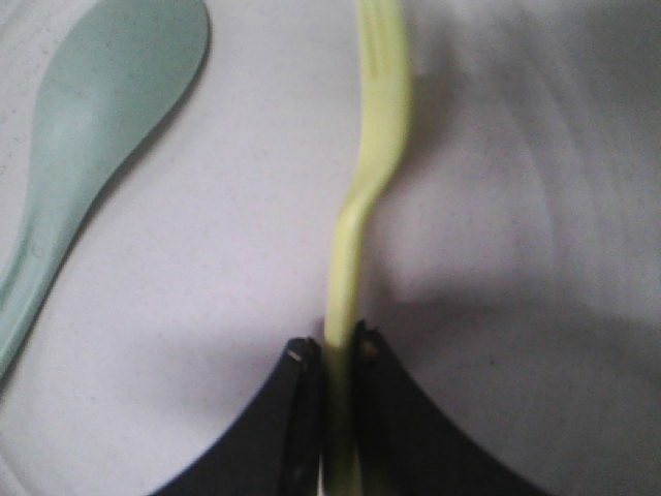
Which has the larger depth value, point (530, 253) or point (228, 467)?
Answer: point (530, 253)
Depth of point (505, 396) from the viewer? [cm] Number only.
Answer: 12.3
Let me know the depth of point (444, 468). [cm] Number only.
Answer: 6.6
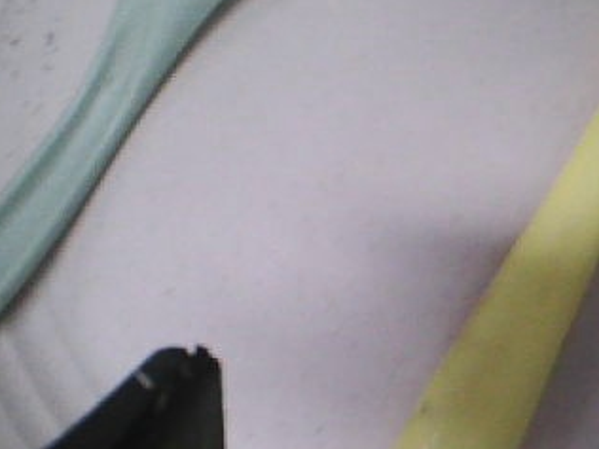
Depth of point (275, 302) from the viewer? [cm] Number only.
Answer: 19.3
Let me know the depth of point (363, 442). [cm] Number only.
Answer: 18.6
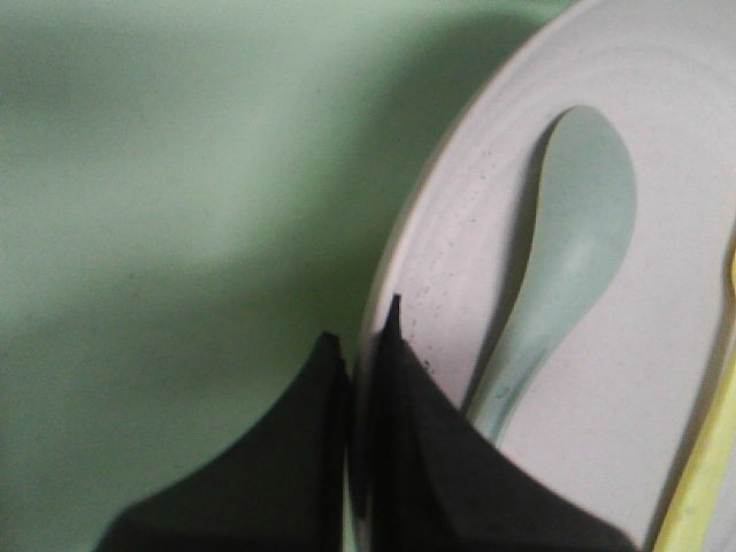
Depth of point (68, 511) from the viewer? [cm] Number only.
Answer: 13.1
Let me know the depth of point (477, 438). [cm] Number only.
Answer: 8.2
